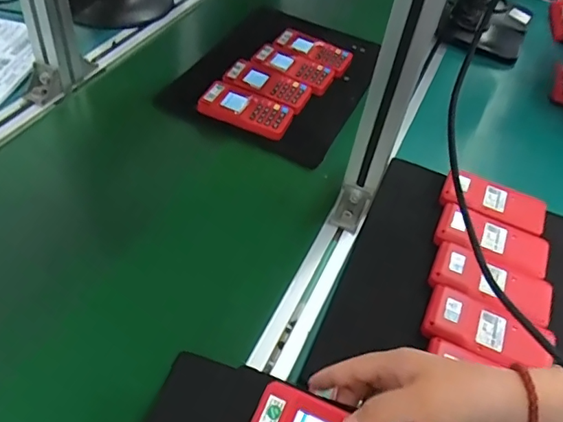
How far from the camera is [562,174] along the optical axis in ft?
2.619

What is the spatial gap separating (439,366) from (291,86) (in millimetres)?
500

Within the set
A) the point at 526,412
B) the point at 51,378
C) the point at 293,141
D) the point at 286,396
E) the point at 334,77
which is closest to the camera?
the point at 526,412

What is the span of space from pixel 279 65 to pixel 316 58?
70mm

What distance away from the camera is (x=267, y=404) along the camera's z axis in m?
0.370

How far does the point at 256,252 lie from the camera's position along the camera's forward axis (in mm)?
761

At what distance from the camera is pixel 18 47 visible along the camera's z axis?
0.751 meters

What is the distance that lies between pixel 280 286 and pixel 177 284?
0.161 m

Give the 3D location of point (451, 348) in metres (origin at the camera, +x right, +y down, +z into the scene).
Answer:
(0.157, 0.127, 0.473)

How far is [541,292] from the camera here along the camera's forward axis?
1.736ft

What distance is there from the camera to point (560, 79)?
31.06 inches

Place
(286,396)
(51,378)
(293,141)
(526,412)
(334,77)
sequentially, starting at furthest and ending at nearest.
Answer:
1. (334,77)
2. (293,141)
3. (51,378)
4. (286,396)
5. (526,412)

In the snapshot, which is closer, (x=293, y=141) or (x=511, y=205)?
(x=511, y=205)

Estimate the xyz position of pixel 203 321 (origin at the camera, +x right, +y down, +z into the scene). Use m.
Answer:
(-0.121, 0.173, 0.800)

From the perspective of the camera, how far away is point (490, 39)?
3.071 ft

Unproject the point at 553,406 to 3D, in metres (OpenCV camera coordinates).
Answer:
(0.175, 0.125, 0.328)

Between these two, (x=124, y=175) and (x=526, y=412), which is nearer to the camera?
(x=526, y=412)

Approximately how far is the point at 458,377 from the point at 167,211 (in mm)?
528

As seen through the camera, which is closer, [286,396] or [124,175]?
[286,396]

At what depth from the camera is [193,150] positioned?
2.391 feet

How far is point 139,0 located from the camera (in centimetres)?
91.7

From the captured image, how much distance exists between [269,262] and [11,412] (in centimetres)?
37.0

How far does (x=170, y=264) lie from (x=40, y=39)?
1.170ft
